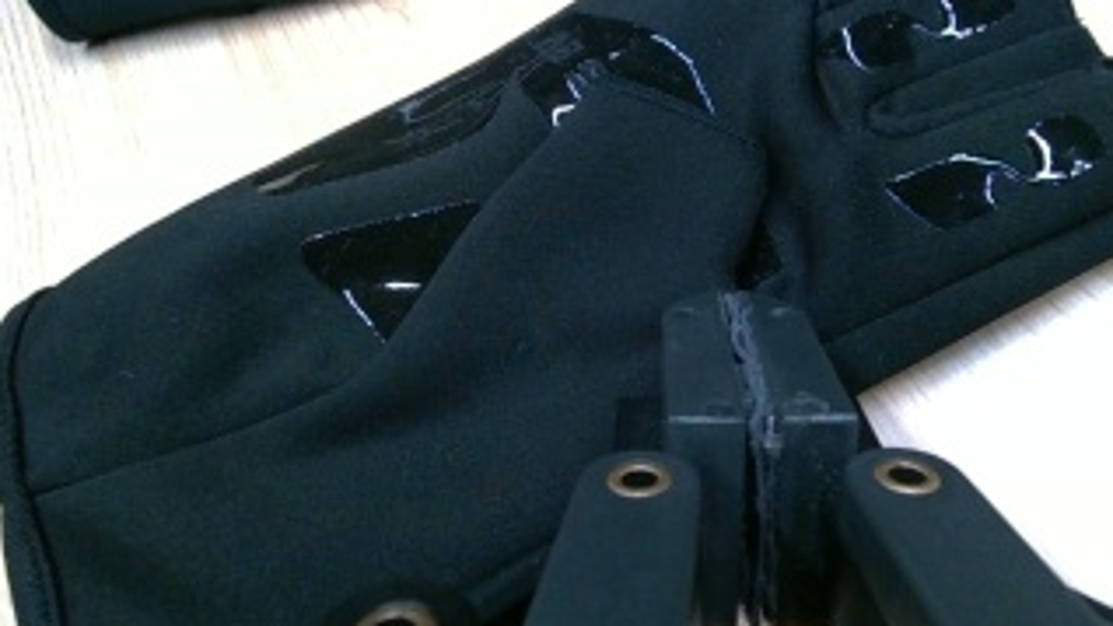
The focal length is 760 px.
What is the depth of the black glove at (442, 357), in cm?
11.2
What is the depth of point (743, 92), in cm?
12.6
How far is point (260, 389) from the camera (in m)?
0.11
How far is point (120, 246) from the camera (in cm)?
12.8
